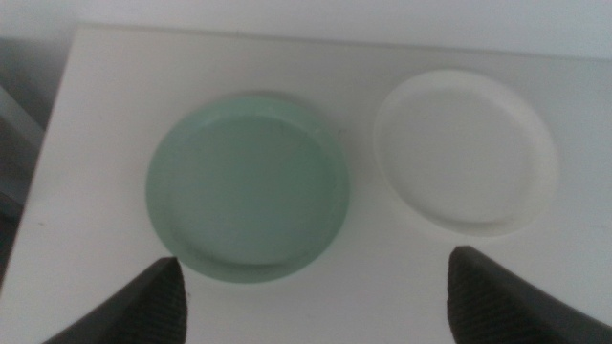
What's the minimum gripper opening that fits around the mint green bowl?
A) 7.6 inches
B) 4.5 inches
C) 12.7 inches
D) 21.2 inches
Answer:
A
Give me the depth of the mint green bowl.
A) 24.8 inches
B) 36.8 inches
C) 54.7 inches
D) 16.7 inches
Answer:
D
